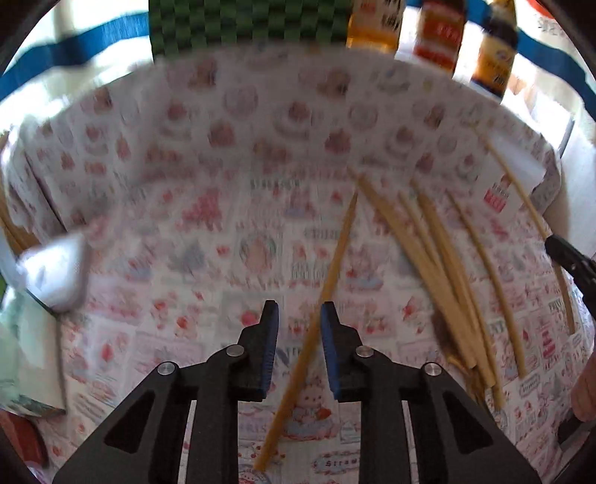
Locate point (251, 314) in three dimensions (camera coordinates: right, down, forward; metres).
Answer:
(-0.029, 0.042, 0.140)

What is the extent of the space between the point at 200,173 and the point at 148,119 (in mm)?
94

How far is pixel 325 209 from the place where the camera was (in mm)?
206

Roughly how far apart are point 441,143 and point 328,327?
28.9 cm

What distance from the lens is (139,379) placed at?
0.334 feet

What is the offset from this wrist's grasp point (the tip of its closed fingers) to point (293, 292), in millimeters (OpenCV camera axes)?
(-2, -5, 21)

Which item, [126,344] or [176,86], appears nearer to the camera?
[126,344]

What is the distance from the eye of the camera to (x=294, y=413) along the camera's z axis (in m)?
0.102

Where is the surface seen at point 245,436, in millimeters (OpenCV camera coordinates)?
(-28, 102, 91)

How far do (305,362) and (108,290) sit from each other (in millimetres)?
164

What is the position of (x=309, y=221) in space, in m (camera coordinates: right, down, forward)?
(0.011, -0.023, 0.196)

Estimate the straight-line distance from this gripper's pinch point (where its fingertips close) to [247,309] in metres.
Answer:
0.034

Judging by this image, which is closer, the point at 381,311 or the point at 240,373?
the point at 240,373

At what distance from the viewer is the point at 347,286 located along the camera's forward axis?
15.7 centimetres

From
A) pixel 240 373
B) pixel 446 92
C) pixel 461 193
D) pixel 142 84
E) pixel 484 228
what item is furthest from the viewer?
pixel 461 193

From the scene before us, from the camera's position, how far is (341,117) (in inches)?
8.51

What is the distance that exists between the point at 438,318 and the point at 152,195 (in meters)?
0.297

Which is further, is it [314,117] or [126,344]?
[314,117]

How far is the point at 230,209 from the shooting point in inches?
7.91

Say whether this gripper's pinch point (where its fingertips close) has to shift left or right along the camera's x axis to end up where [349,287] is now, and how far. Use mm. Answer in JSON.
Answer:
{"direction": "right", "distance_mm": 38}

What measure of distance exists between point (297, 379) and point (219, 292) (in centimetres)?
7.7

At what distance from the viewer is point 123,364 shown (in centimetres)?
10.6

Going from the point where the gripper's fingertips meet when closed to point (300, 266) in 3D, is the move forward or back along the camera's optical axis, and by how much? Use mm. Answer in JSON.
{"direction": "forward", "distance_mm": 36}

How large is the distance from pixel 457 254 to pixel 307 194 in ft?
0.523

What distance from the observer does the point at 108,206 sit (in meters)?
0.263

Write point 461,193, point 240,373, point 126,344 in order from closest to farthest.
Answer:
point 240,373 → point 126,344 → point 461,193

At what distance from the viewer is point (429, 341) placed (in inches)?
5.09
